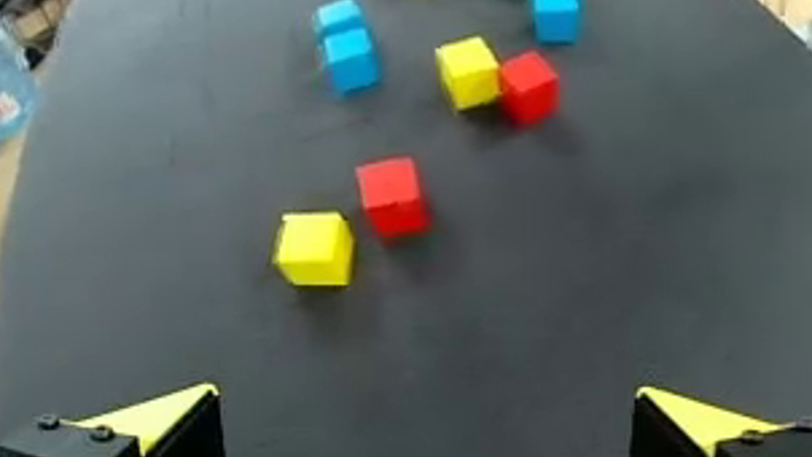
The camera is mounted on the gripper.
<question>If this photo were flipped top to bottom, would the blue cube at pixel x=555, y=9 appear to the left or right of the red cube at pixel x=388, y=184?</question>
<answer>right</answer>
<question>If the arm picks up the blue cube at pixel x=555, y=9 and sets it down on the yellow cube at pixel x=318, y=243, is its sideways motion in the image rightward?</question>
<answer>no</answer>
